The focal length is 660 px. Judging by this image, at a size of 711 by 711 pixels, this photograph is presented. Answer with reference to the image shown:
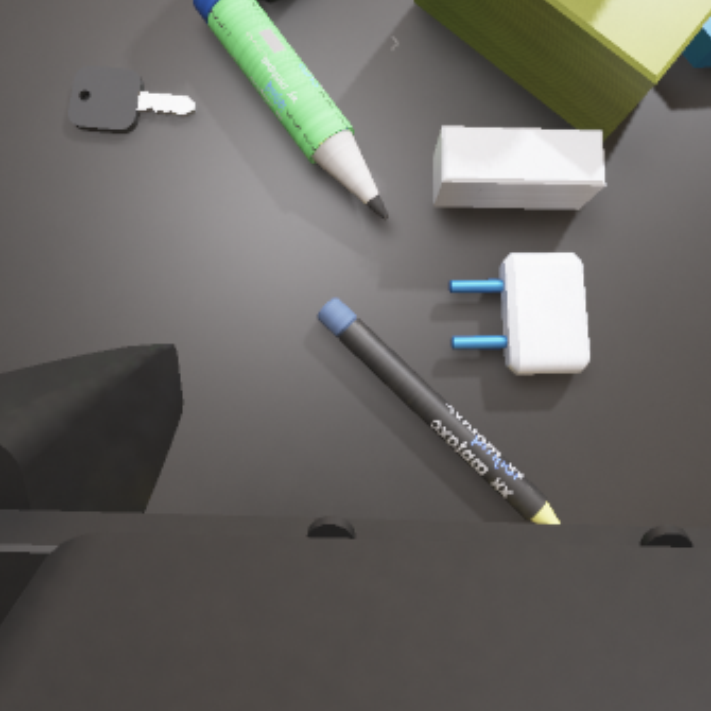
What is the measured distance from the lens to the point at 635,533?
0.071 meters

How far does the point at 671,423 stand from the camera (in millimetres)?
221

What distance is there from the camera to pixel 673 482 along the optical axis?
21.9 cm

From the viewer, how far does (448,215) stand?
0.227m

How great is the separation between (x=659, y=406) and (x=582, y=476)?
36 millimetres

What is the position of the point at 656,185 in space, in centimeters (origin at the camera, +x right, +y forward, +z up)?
(11.0, 22.7, 6.2)

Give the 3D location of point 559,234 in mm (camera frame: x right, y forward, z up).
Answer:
(73, 226, 43)

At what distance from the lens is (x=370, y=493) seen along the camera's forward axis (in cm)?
22.0

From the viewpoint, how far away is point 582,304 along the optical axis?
0.692 feet

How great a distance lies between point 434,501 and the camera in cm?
22.0

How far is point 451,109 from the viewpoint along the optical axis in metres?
0.230

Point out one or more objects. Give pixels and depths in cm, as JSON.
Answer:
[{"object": "key", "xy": [117, 100], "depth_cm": 22.8}, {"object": "pen", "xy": [438, 412], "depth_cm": 21.2}, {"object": "marker", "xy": [285, 83], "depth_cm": 21.2}, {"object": "block", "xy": [516, 168], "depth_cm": 19.9}, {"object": "charger", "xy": [535, 313], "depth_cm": 21.0}]
